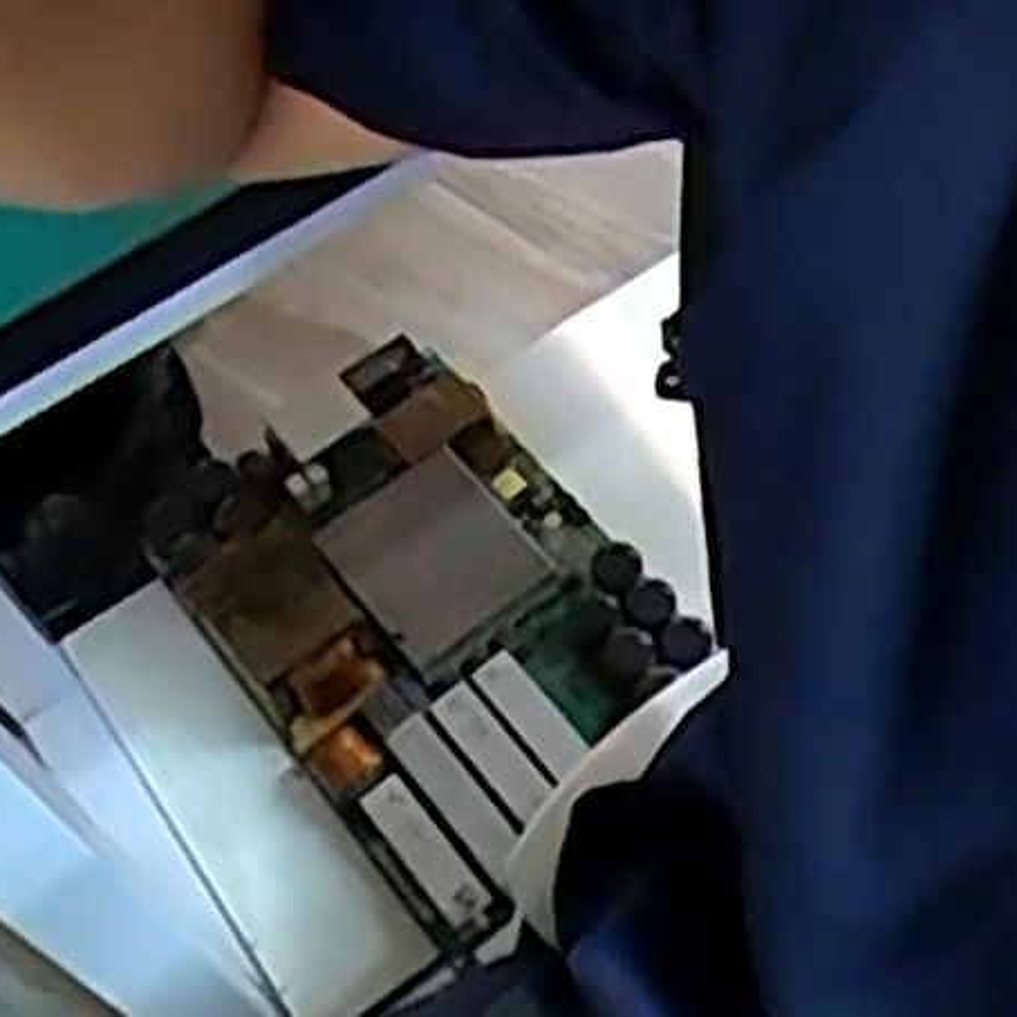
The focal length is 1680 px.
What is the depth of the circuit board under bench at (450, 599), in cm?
93.8
